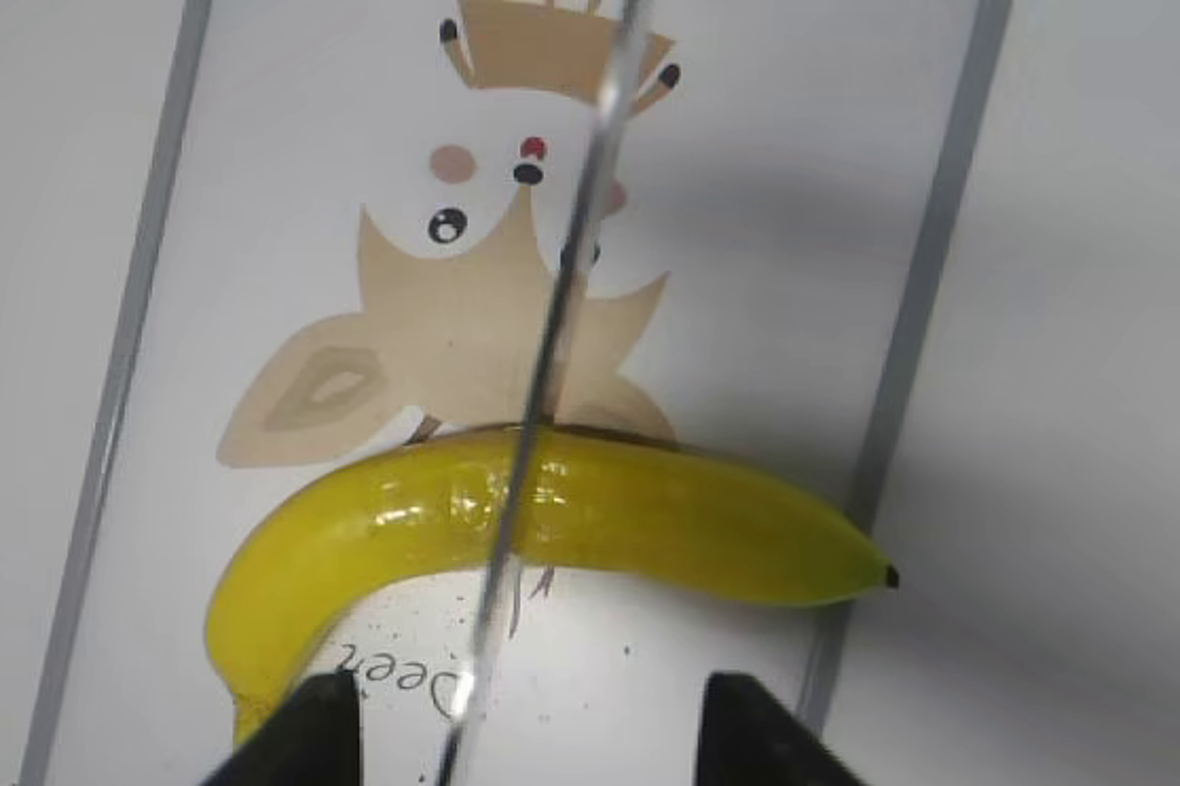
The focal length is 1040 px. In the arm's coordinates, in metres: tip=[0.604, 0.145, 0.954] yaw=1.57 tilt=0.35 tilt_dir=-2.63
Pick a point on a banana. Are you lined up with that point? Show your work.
Banana: pixel (711, 527)
Spot straight below the gripper: (614, 566)
Offset right in the picture: about 0.023 m
Offset up in the picture: about 0.010 m
Picture right, in the arm's axes = (cos(yaw), sin(yaw)) = (cos(1.57), sin(1.57)) = (0.001, 1.000)
Picture up, in the arm's axes = (-sin(yaw), cos(yaw)) = (-1.000, 0.001)
Move = offset right * picture right + offset up * picture up = 0.023 * (0.001, 1.000) + 0.010 * (-1.000, 0.001) = (-0.010, 0.023) m
Target = tip + move = (0.604, 0.145) + (-0.010, 0.023) = (0.594, 0.168) m
Distance to move = sqrt((-0.010)^2 + 0.023^2) = 0.025 m
Lined up (within 0.02 m)? 0.025 >= 0.02, so no
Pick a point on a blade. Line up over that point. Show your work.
Blade: pixel (627, 47)
Spot straight below the gripper: (614, 566)
Offset right in the picture: about -0.001 m
Offset up in the picture: about 0.134 m
Picture right, in the arm's axes = (cos(yaw), sin(yaw)) = (cos(1.57), sin(1.57)) = (0.001, 1.000)
Picture up, in the arm's axes = (-sin(yaw), cos(yaw)) = (-1.000, 0.001)
Move = offset right * picture right + offset up * picture up = -0.001 * (0.001, 1.000) + 0.134 * (-1.000, 0.001) = (-0.134, -0.001) m
Target = tip + move = (0.604, 0.145) + (-0.134, -0.001) = (0.470, 0.144) m
Distance to move = sqrt((-0.134)^2 + (-0.001)^2) = 0.134 m
Lined up before moving (within 0.02 m)? 0.134 >= 0.02, so no
